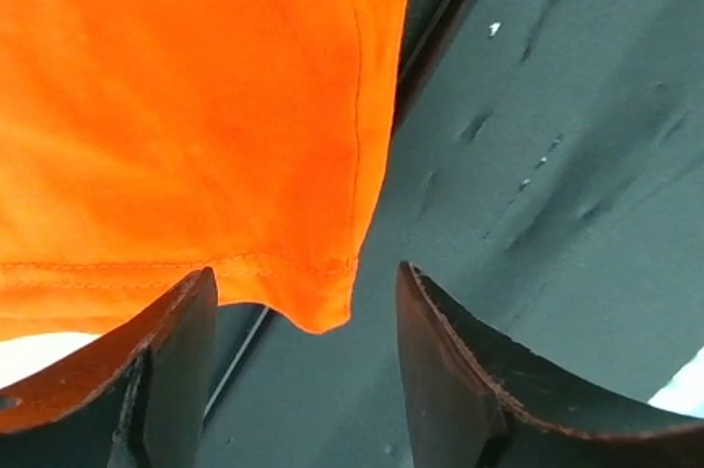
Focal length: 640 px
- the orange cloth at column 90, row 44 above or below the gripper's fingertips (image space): above
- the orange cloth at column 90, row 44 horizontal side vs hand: left
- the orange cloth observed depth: 15.8 centimeters
